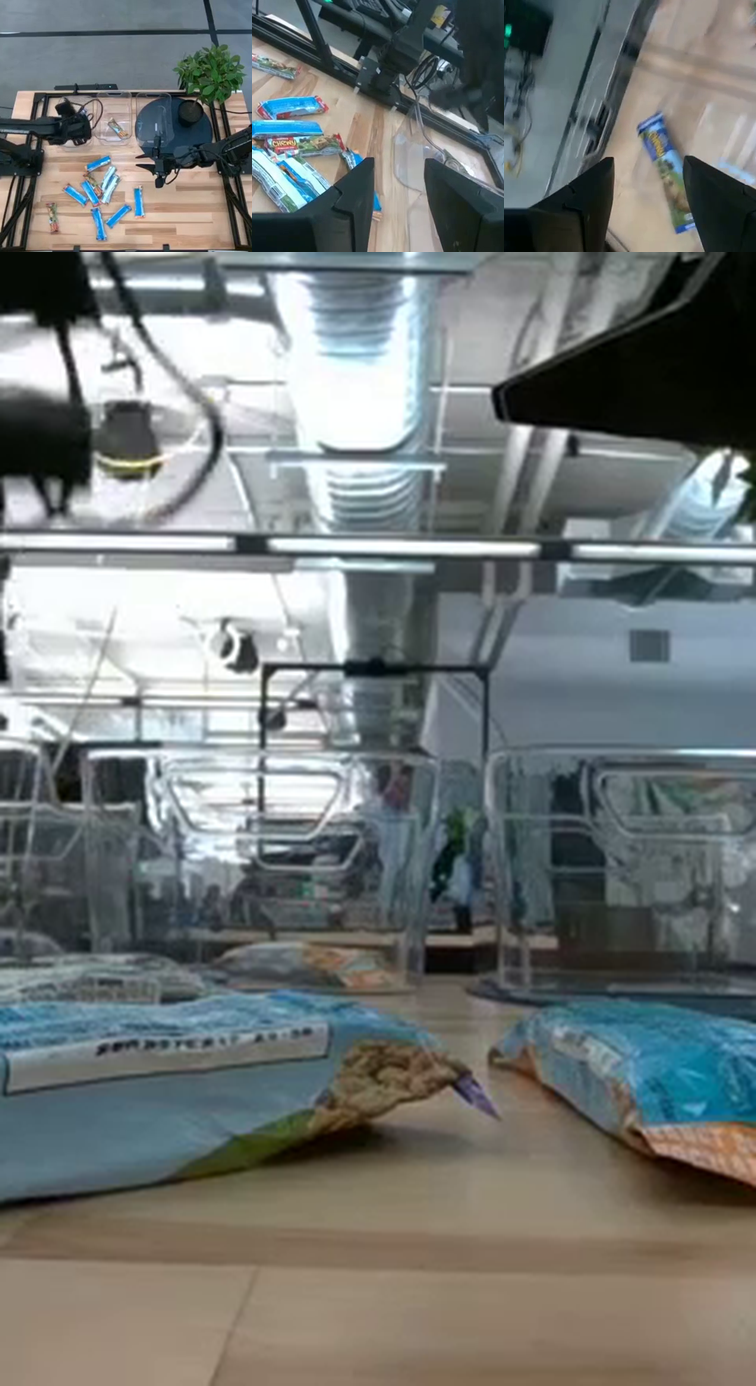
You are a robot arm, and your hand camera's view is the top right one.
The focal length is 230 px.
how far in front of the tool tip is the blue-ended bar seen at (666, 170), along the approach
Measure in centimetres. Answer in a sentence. The remaining forward travel before the fingers are even with the blue-ended bar seen at (666, 170) is 13.1 cm.
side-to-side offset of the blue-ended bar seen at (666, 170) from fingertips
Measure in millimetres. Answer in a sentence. With respect to the gripper tips, the lateral displacement of the blue-ended bar seen at (666, 170) is 32 mm right.
